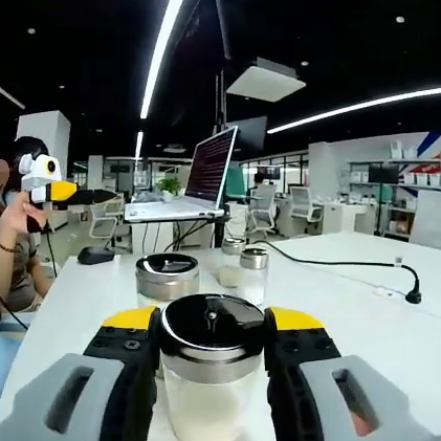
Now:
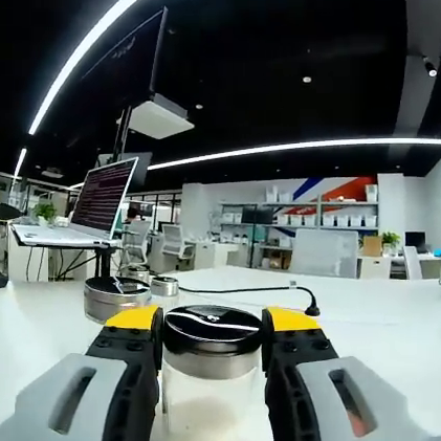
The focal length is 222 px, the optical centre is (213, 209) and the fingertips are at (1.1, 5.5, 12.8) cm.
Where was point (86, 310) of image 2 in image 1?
[138, 289]
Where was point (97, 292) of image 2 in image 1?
[144, 272]
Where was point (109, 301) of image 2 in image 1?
[153, 280]
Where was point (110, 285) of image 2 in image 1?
[163, 263]
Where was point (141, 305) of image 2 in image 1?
[185, 284]
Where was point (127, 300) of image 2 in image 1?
[169, 279]
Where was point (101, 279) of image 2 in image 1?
[158, 257]
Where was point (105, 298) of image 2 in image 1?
[150, 277]
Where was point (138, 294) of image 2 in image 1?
[182, 273]
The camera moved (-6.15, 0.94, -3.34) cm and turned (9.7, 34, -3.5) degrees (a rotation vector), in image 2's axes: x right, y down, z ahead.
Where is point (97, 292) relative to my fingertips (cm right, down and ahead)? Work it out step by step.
Same point in image 1: (144, 272)
Lens distortion: large, but it mostly cancels out here
Corrected for the turn = (144, 272) rotated by (-9.7, -34, 3.5) degrees = (-94, 354)
Shift in x = -94 − 97 = -191 px
Pixels from centre = -94 − 213 = -307 px
Depth = (focal length × move right − pixels from centre × move ahead) ÷ shift = (222 × (-6.15) − (-307) × (-3.34)) ÷ (-191) = (-1365.3 − 1025.38) ÷ (-191) = -2390.68 ÷ (-191) = 12.5 cm
Right of the camera ≈ -7.7 cm
Down from the camera ≈ 5.6 cm
Offset = (right, down, depth) − fingertips = (-7.7, 5.6, 12.5) − (1.1, 5.5, 12.8) = (-8.8, 0.1, -0.3) cm
Would the fingertips close on that exact spot? no
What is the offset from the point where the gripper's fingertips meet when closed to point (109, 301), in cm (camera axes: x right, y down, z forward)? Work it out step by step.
Same point in image 1: (153, 280)
Lens distortion: large, but it mostly cancels out here
Corrected for the turn = (153, 280) rotated by (-9.7, -34, 3.5) degrees = (-73, 364)
Shift in x = -73 − 109 = -182 px
Pixels from centre = -73 − 213 = -286 px
Depth = (focal length × move right − pixels from centre × move ahead) ÷ shift = (222 × (-6.15) − (-286) × (-3.34)) ÷ (-182) = (-1365.3 − 955.24) ÷ (-182) = -2320.54 ÷ (-182) = 12.8 cm
Right of the camera ≈ -7.1 cm
Down from the camera ≈ 6.1 cm
Offset = (right, down, depth) − fingertips = (-7.1, 6.1, 12.8) − (1.1, 5.5, 12.8) = (-8.2, 0.6, 0.0) cm
Would the fingertips close on that exact spot? no
